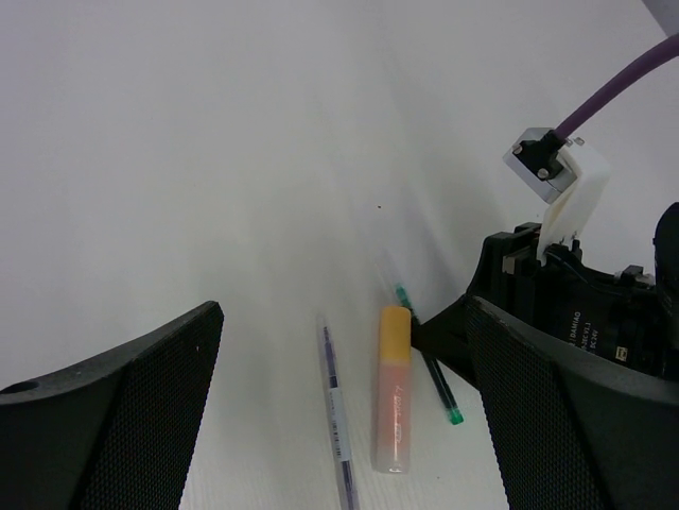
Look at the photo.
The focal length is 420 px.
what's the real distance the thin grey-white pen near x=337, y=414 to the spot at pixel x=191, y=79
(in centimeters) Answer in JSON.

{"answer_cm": 32.2}

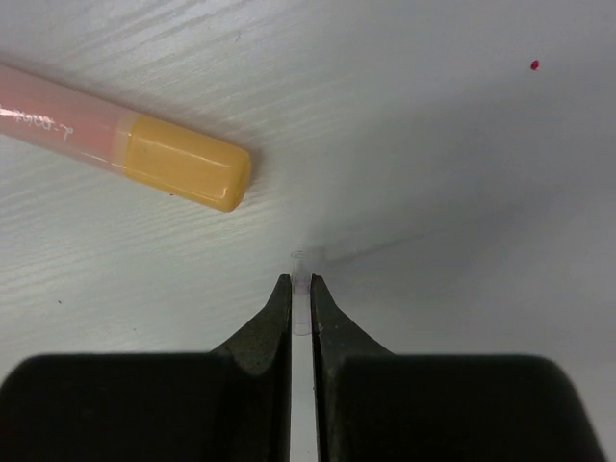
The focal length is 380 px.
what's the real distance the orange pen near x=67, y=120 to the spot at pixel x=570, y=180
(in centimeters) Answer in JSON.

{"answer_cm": 17.8}

